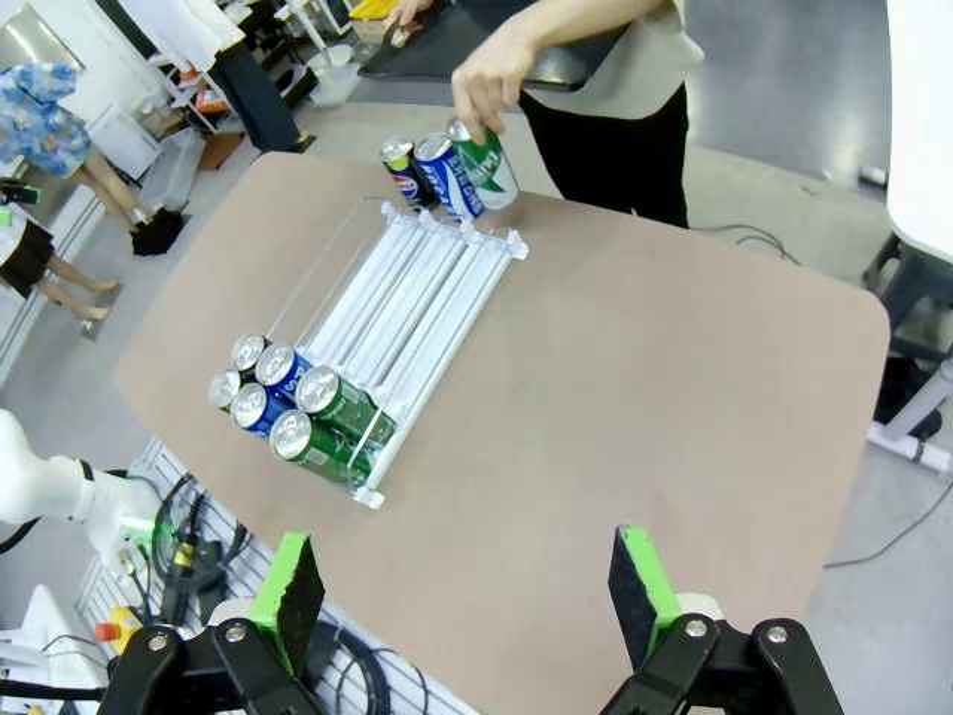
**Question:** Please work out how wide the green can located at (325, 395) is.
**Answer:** 1.9 inches

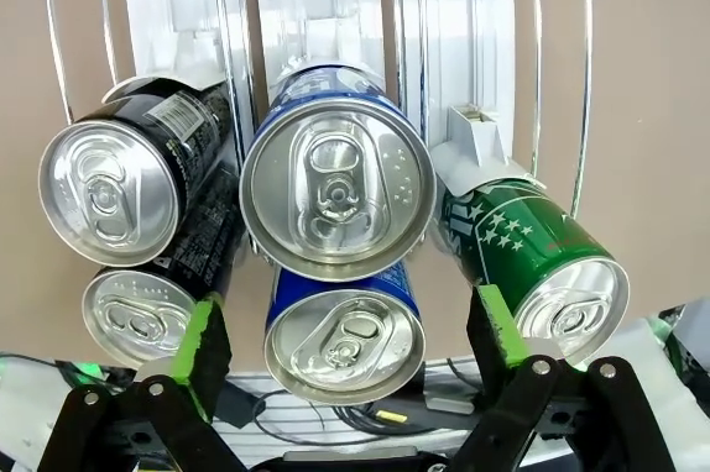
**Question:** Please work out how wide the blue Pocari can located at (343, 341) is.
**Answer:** 1.9 inches

